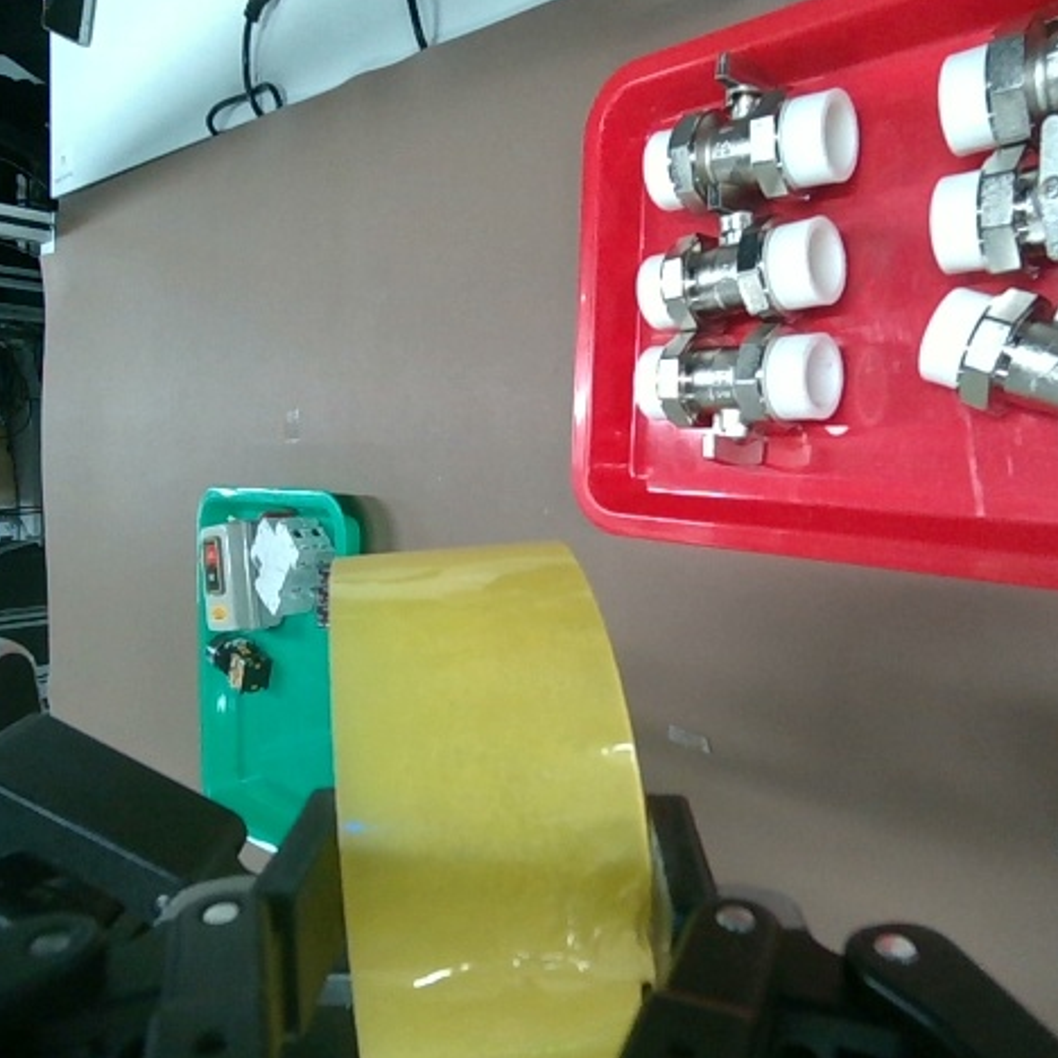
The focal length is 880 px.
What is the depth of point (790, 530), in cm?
43.4
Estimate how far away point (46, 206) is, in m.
1.208
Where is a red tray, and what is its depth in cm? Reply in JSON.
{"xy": [912, 482], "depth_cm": 41.0}
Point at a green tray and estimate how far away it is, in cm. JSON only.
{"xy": [265, 738], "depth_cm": 84.2}
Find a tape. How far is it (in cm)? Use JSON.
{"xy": [491, 799], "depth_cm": 13.6}
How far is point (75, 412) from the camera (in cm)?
117.0
